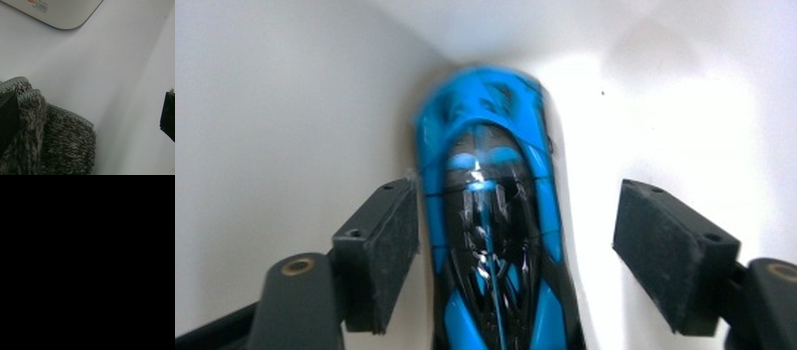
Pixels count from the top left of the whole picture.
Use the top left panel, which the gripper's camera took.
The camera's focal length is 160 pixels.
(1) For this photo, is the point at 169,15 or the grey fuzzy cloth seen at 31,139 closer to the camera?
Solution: grey fuzzy cloth seen at 31,139
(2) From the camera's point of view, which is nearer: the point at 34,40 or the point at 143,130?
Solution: point at 143,130
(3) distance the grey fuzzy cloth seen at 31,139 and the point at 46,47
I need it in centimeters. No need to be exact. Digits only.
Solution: 13
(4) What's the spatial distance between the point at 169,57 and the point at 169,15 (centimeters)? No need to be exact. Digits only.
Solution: 8
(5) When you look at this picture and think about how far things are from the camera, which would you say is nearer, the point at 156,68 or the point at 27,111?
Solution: point at 27,111
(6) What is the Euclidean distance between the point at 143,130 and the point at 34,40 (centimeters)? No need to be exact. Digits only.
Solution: 16
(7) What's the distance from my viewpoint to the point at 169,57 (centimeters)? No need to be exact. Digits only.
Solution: 21
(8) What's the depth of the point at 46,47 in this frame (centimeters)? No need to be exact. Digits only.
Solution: 19
